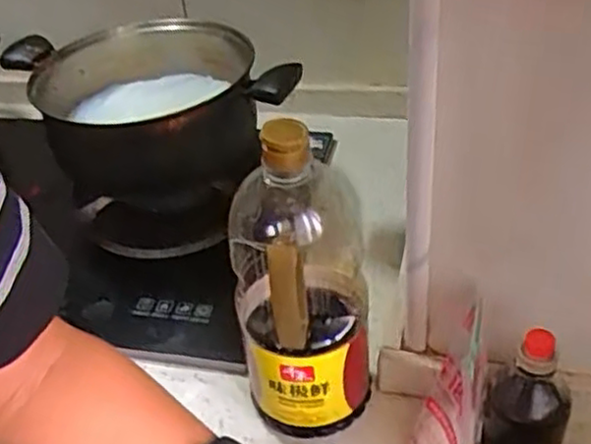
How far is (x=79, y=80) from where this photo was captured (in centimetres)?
86.3

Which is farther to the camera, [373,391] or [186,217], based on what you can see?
[186,217]

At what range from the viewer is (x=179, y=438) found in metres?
0.39

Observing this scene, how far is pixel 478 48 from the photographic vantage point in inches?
20.00

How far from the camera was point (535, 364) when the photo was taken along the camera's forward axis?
0.52 metres

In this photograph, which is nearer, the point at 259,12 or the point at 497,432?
the point at 497,432

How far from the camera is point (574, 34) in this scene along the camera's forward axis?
0.47 m

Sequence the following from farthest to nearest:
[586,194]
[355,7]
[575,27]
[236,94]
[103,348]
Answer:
[355,7], [236,94], [586,194], [575,27], [103,348]

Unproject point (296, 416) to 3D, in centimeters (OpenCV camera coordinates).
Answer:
(0.1, 16.6, 61.2)

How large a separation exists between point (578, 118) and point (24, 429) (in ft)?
1.39

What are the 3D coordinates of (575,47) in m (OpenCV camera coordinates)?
(0.184, -0.115, 0.481)

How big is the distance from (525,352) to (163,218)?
443 millimetres

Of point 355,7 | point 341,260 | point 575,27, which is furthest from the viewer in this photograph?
point 355,7

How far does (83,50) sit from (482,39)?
20.47 inches

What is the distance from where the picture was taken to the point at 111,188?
78.6 cm

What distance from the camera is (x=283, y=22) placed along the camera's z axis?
1.01 m

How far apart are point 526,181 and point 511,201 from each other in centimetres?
2.2

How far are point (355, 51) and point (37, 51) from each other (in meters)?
0.42

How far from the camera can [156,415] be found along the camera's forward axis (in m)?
0.40

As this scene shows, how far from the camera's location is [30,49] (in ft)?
2.77

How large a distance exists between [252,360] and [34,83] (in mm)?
425

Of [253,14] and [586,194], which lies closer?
[586,194]

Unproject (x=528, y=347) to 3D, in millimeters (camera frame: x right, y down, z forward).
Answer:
(169, 91, 526)
